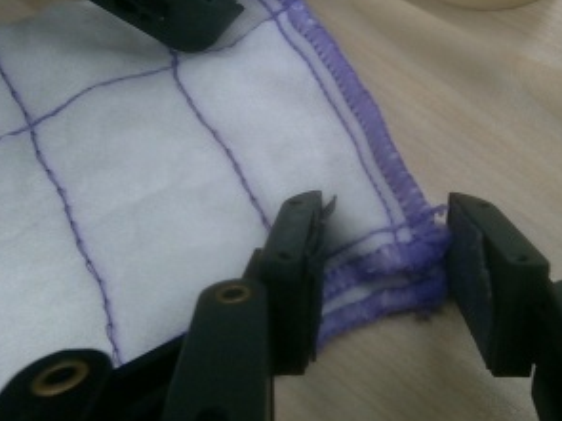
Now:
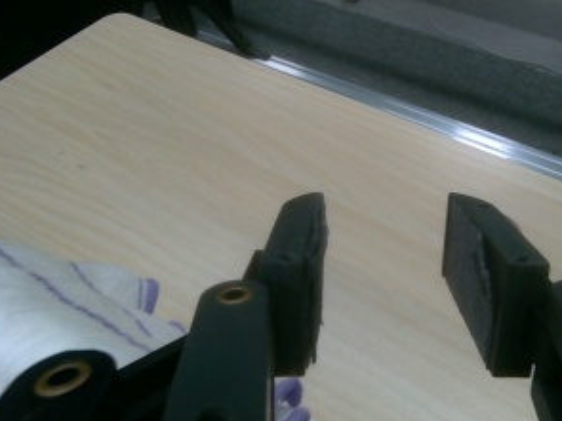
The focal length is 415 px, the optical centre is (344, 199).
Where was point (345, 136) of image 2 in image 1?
out of view
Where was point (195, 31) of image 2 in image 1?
out of view
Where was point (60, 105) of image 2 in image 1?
out of view
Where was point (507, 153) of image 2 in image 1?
out of view
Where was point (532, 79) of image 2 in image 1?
out of view
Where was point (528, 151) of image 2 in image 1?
out of view
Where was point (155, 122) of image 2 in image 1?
out of view
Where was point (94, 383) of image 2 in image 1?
on the gripper
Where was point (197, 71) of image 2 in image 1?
out of view
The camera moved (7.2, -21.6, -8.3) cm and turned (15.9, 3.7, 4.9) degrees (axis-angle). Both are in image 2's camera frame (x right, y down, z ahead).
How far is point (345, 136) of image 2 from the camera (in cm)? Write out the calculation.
In image 1: out of view, so can't triangulate
Depth by eye: about 40.5 cm
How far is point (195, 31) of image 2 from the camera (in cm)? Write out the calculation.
In image 1: out of view, so can't triangulate
Depth by eye: about 150.7 cm
